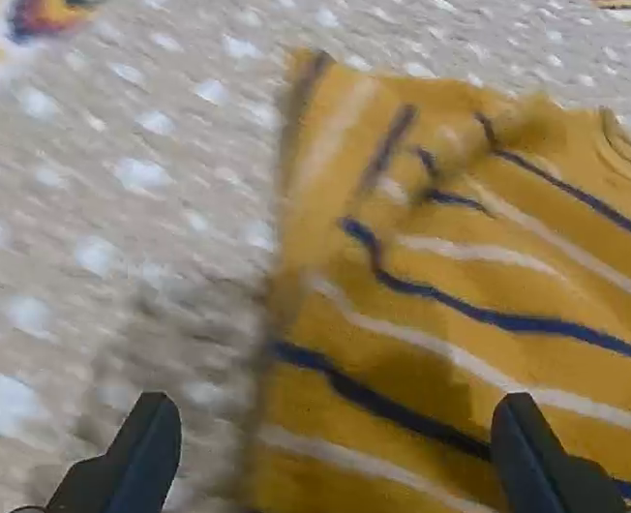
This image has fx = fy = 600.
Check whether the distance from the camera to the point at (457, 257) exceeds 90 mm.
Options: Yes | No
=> Yes
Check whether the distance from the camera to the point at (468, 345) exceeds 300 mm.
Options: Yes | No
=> No
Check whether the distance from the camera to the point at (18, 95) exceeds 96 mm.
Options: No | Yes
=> Yes
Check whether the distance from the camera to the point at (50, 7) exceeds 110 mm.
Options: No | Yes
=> Yes
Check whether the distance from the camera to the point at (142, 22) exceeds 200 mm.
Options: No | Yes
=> Yes
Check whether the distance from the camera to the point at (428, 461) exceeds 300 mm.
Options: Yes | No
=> No
